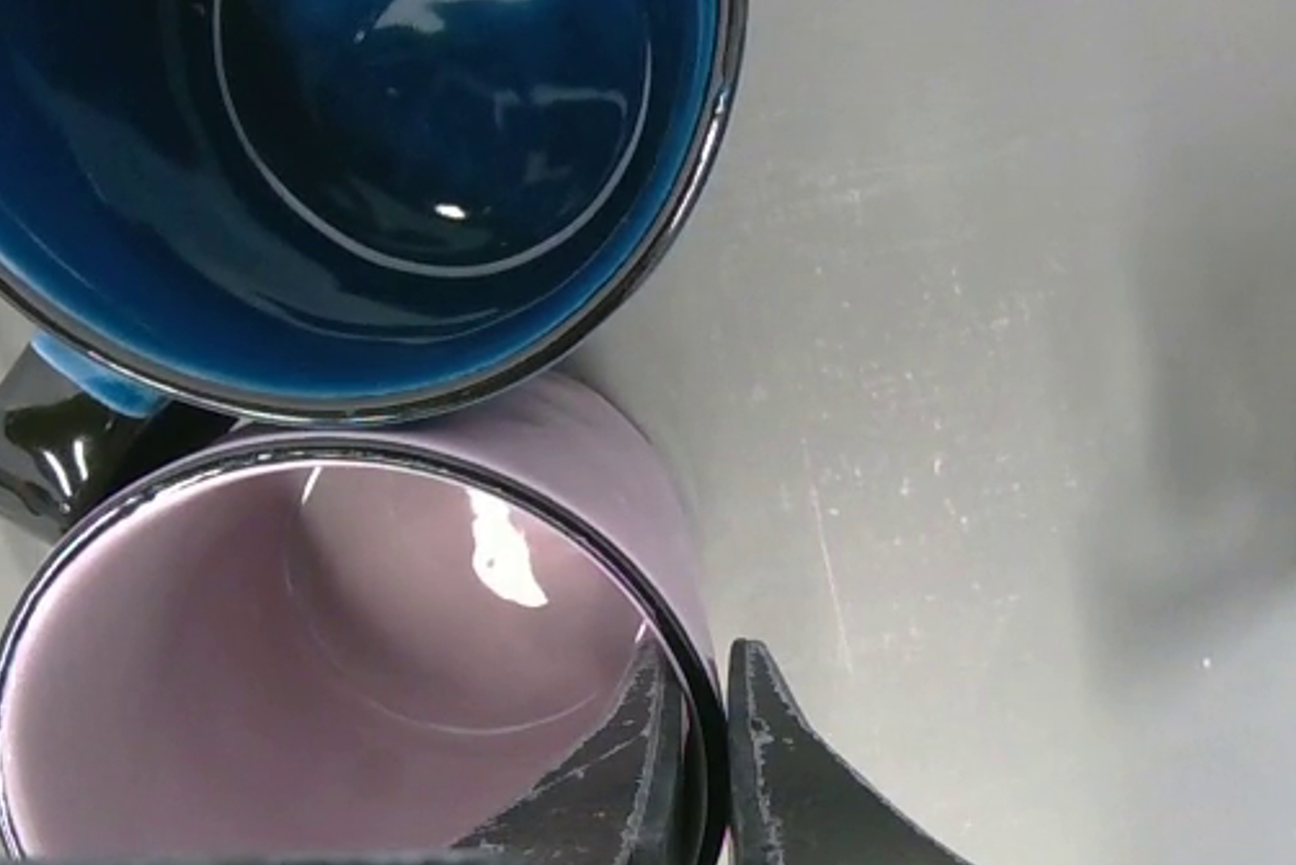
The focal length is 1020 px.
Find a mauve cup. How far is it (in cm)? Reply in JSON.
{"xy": [311, 644], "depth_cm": 19.0}
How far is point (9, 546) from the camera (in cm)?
19.4
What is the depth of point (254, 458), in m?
0.116
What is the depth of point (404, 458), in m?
0.116
